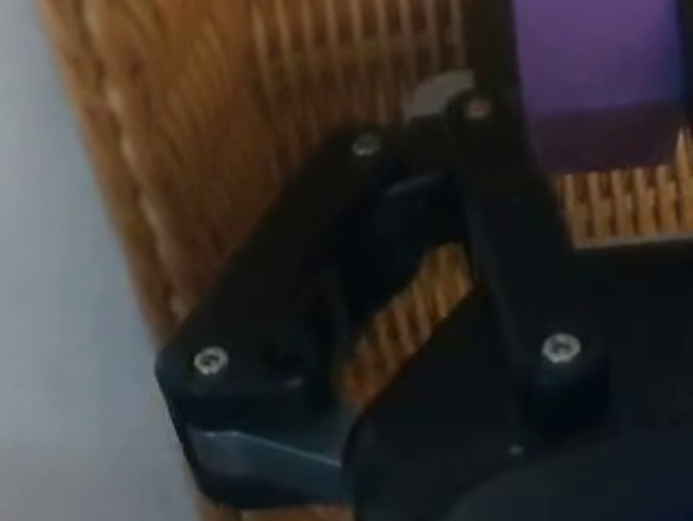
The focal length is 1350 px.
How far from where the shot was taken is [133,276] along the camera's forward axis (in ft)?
0.886

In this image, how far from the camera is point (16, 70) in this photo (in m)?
0.317

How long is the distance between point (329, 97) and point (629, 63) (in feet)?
0.370

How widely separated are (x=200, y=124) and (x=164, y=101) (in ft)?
0.049

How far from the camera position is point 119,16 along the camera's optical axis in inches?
9.66

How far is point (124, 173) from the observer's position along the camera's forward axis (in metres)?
0.256

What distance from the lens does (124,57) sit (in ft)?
0.808

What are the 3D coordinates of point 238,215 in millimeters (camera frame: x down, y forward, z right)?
(-10, 291, -23)

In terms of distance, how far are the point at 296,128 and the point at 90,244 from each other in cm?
6.8

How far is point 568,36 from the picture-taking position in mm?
210

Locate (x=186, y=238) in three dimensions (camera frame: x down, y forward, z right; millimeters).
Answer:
(-4, 270, -32)

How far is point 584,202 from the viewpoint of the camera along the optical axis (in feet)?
1.084

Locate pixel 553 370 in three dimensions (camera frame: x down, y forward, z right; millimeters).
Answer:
(11, 133, 20)

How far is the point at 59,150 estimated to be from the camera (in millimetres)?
329

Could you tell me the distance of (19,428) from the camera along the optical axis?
1.230 ft

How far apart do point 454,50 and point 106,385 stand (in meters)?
0.136
